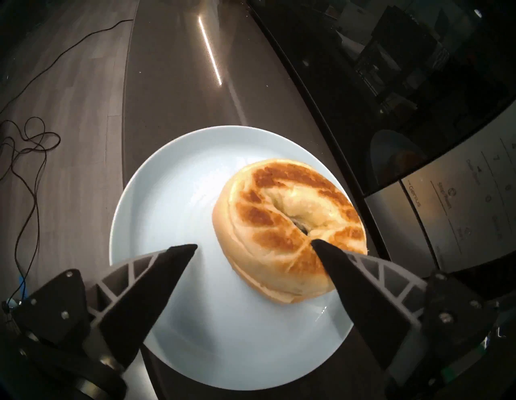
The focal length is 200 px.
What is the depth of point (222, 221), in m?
0.11
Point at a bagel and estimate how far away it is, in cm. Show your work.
Position in the image: (290, 229)
Edge pixels: (231, 178), (320, 261)
Apparent size = sqrt((320 - 231)**2 + (261 - 178)**2) = 122 px
Physical size ~ 7.4 cm
Distance = focal length * physical size / apparent size = 200 * 7.4 / 122 = 12.1 cm
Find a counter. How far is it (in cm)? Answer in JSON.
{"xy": [210, 52], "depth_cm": 23.0}
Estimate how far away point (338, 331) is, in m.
0.12
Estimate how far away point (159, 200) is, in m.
0.13
